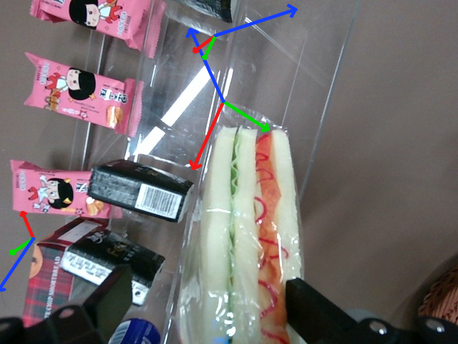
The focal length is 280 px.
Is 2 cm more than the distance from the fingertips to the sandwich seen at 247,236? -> no
